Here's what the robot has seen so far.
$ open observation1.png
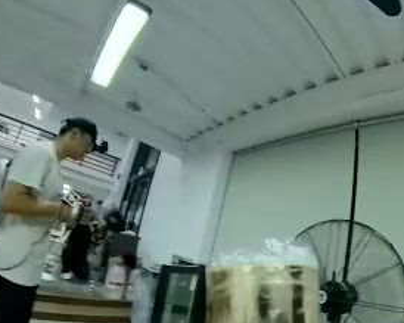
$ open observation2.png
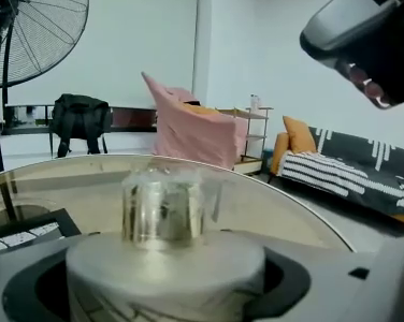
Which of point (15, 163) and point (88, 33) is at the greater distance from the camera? point (88, 33)
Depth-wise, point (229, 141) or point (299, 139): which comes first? point (229, 141)
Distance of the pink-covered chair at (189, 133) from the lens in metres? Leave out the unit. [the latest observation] 0.94
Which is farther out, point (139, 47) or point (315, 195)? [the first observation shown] point (139, 47)
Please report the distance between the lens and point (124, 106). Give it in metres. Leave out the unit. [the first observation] 3.66
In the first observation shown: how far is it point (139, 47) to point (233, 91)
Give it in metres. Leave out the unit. 1.16
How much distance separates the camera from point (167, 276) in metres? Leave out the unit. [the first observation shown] 1.08
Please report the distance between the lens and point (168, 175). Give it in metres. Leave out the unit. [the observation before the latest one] 4.53
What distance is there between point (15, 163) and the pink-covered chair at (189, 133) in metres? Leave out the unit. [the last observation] 1.17
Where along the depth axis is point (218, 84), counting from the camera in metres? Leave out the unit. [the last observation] 1.68
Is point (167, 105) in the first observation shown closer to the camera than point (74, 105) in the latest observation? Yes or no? no
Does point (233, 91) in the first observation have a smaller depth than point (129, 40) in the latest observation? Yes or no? no
